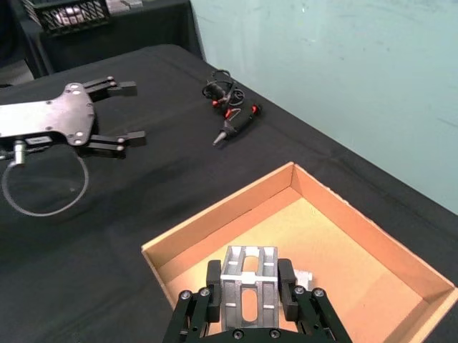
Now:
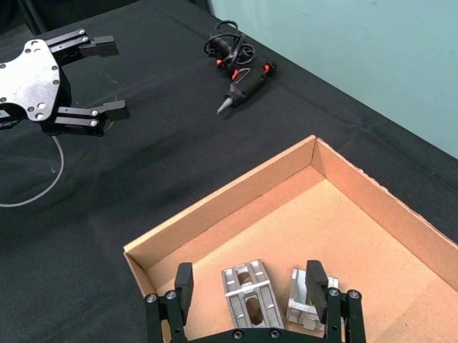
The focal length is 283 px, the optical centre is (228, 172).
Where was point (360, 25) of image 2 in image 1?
[331, 75]
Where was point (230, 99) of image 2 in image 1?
[224, 133]
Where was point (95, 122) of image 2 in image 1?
[121, 147]
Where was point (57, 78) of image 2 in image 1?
[92, 113]
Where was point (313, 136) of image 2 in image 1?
[292, 163]
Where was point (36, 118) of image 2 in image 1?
[74, 143]
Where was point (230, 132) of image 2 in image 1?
[224, 160]
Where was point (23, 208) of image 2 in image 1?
[46, 220]
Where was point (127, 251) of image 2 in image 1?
[145, 249]
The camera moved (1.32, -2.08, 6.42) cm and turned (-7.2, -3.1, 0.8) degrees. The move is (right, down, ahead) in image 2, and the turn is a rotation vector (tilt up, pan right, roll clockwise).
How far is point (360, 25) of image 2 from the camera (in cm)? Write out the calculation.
Match in image 1: (331, 75)
Lens distortion: small
Without the rotation = (331, 75) rotated by (7.2, 3.1, -0.8) degrees = (353, 29)
Parallax in x = 353 − 360 = -7 px, too small to triangulate
Depth by eye ≈ 59.8 cm
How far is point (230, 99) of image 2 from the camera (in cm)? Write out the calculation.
Match in image 1: (224, 133)
Lens distortion: small
Without the rotation = (224, 133) rotated by (7.2, 3.1, -0.8) degrees = (239, 96)
Parallax in x = 239 − 230 = 9 px, too small to triangulate
Depth by eye ≈ 36.2 cm
